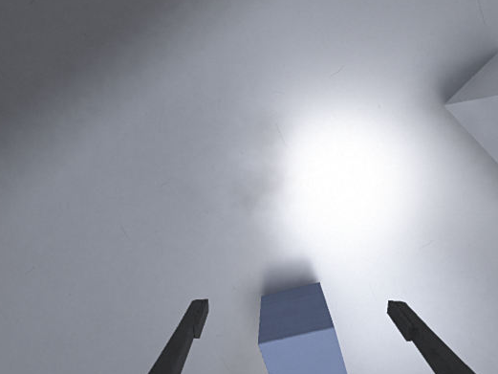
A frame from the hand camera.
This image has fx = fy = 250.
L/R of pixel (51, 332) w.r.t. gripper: Left.
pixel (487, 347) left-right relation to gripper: Right.
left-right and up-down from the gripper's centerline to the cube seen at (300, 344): 8 mm right, 56 mm down.
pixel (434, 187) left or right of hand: Right.
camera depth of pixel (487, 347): 224 mm.
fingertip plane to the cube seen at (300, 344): 36 mm.
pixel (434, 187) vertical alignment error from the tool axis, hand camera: 43 mm up.
